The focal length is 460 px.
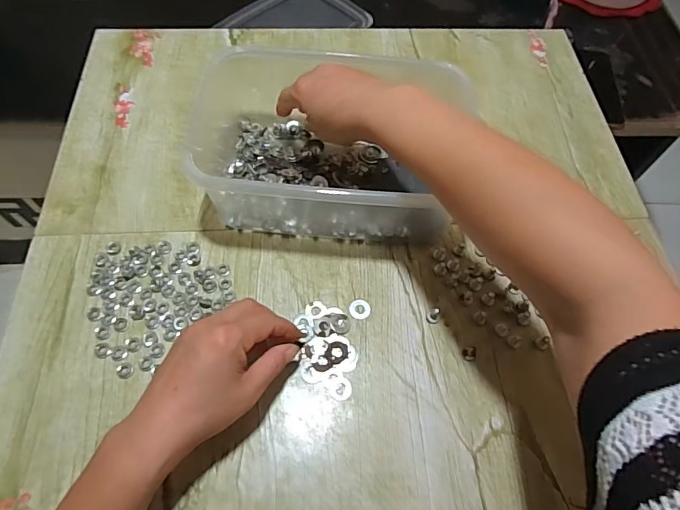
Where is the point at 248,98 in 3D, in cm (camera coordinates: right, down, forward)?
(-10.4, -17.8, 52.4)

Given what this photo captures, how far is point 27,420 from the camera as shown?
348 millimetres

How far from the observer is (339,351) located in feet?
1.254

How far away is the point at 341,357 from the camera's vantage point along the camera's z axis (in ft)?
1.251

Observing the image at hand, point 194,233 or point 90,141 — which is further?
point 90,141

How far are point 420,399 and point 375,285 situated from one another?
0.107 meters

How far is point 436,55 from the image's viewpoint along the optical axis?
569mm

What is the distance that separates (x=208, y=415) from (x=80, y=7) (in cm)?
115.5

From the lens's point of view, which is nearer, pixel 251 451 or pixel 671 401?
pixel 671 401

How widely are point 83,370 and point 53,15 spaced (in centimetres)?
101.0

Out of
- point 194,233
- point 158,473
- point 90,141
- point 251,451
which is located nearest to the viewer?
point 158,473

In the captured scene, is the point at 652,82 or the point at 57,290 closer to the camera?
the point at 57,290

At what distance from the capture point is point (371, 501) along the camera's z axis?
33.3 centimetres

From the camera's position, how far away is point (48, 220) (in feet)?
1.424

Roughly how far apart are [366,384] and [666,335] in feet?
0.704

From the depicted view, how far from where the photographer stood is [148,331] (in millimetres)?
385

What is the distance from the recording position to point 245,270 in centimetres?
41.8

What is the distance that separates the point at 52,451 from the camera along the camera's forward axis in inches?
13.31

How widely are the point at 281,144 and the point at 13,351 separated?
299 millimetres

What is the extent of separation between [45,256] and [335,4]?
0.585 meters

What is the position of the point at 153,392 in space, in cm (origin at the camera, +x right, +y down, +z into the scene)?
(-11.9, 8.8, 29.3)

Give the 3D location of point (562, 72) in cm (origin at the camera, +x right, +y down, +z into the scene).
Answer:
(27.1, -22.2, 55.4)

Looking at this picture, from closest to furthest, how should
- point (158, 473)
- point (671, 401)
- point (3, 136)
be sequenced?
1. point (671, 401)
2. point (158, 473)
3. point (3, 136)
